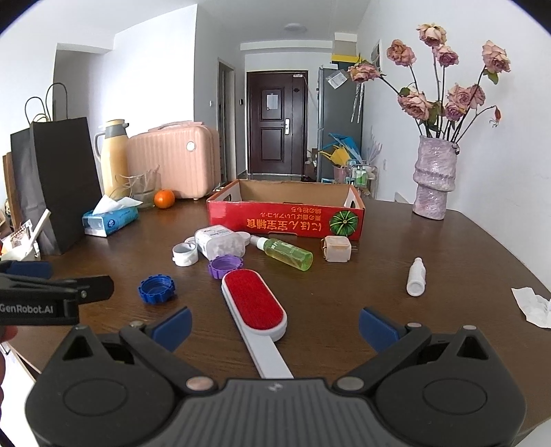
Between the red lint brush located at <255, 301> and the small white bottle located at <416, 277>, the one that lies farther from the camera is the small white bottle.
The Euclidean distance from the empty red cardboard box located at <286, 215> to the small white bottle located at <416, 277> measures 27.8 centimeters.
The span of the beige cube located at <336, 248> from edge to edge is 5.0 centimeters.
